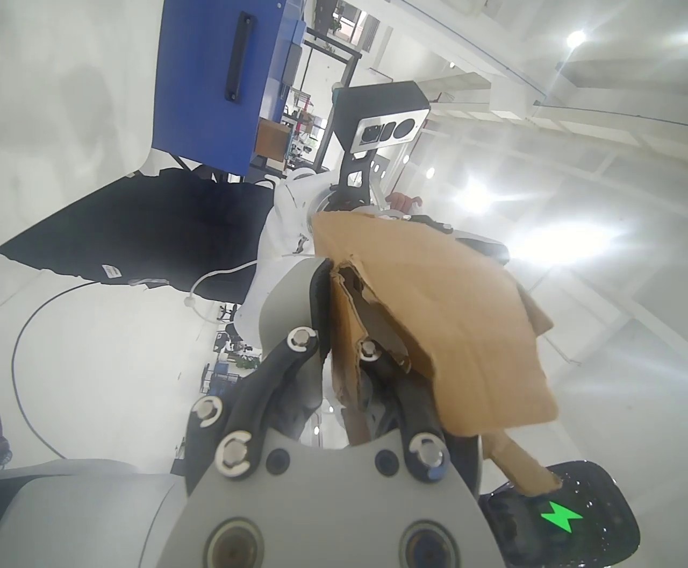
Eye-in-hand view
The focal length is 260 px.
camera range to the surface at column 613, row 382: 3.22 m.
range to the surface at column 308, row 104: 5.24 m.
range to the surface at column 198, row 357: 4.92 m.
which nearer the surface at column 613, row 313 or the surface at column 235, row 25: The surface at column 235, row 25.
